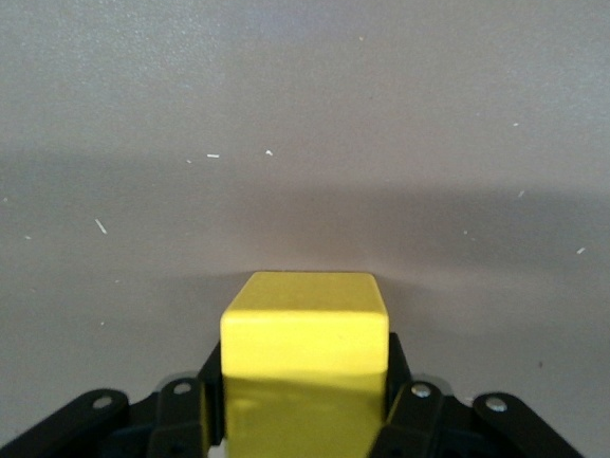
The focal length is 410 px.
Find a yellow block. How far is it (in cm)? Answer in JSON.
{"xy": [303, 335], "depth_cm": 12.0}
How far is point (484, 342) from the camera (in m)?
0.172
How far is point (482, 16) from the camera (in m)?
0.146
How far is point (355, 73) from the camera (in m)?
0.150
